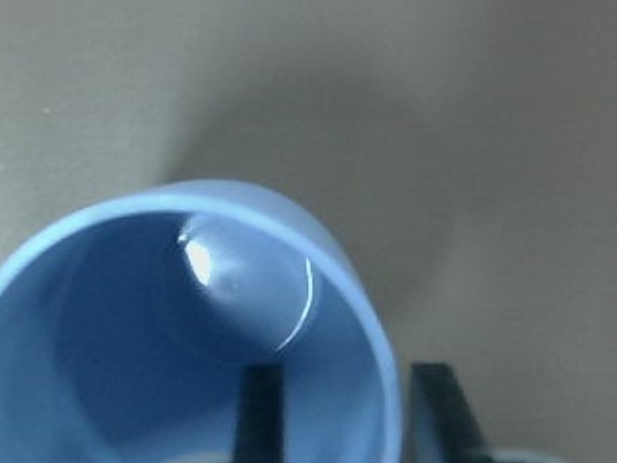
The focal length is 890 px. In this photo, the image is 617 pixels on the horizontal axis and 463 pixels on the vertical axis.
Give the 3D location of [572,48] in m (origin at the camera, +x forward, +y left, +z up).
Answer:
(0.240, -0.071, 0.049)

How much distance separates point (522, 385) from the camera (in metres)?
0.258

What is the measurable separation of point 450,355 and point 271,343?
0.168 ft

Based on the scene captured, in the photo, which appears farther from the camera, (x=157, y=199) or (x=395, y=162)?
(x=395, y=162)

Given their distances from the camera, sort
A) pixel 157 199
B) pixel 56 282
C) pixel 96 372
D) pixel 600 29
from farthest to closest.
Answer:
pixel 600 29, pixel 96 372, pixel 56 282, pixel 157 199

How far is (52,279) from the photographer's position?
0.182 meters

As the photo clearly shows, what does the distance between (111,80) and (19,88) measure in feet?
0.086

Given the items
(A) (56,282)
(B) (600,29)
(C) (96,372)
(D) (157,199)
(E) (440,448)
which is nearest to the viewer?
(E) (440,448)

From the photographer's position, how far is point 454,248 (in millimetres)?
251

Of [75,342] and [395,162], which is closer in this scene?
[75,342]

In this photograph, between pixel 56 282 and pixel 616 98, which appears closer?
pixel 56 282

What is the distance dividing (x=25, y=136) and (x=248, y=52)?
67 millimetres

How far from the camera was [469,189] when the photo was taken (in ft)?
0.814

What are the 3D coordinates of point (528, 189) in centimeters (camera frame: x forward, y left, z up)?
(24.8, -6.1, 1.2)

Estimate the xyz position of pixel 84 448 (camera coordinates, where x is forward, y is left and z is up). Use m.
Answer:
(0.192, 0.048, -0.047)

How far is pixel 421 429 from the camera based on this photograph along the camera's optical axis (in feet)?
0.502

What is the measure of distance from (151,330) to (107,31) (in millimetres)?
83

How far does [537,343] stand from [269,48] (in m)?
0.112

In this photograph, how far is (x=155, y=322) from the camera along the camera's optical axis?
244 mm

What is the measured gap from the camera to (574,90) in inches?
9.54

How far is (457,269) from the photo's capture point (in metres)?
0.252

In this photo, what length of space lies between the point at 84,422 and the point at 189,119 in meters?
0.090

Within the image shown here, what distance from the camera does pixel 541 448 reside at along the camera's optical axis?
261 millimetres
